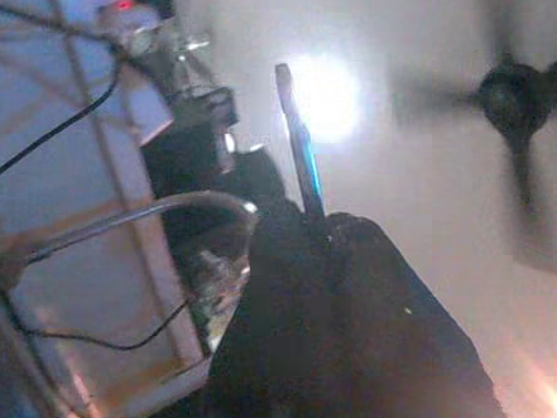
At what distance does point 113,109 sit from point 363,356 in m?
0.57

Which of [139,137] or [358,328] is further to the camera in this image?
[139,137]

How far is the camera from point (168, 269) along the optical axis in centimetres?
72.3

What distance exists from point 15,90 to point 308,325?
550 millimetres

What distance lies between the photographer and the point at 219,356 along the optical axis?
2.71 inches

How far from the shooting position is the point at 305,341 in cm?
6.7

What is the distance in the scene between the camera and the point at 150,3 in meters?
0.55

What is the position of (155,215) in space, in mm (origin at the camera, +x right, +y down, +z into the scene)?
(-160, 8, 671)

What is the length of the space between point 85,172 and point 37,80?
0.407ft

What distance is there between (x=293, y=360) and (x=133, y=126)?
57.5 cm

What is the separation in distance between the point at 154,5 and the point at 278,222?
536 millimetres

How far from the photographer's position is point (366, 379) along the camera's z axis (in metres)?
0.06

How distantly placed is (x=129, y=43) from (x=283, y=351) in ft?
1.79

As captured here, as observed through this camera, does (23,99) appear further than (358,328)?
Yes

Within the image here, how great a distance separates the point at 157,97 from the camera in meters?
0.58

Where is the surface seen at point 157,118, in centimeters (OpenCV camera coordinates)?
(-14.1, -10.6, 59.4)

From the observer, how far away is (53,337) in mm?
720

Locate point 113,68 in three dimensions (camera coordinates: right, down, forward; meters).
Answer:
(-0.181, -0.154, 0.556)

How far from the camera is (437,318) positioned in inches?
2.71

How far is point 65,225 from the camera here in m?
0.63
